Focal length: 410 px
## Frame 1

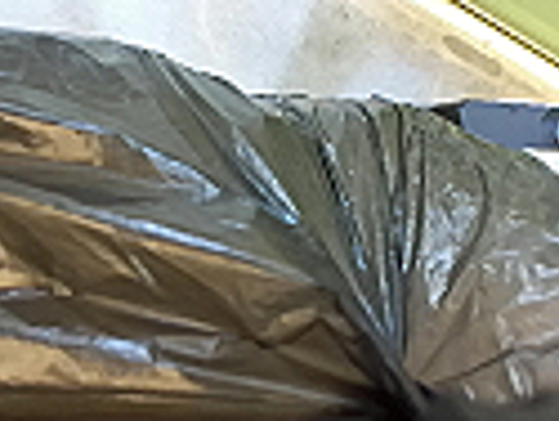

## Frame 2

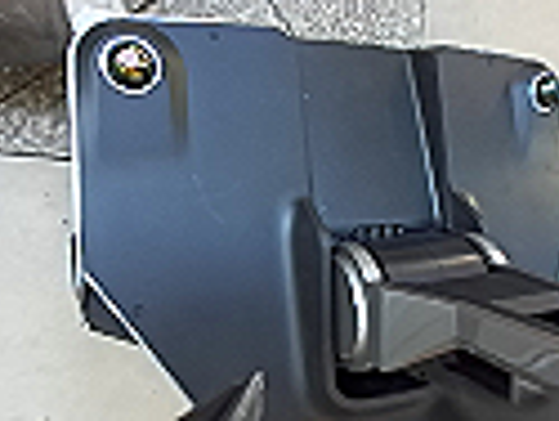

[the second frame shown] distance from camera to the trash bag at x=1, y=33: 20 inches
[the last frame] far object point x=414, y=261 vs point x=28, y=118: point x=28, y=118
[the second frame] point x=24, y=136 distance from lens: 25 inches
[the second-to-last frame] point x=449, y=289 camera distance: 5 inches
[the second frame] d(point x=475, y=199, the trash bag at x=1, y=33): 24 inches
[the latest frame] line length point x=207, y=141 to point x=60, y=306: 16 inches
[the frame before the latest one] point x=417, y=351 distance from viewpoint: 4 inches
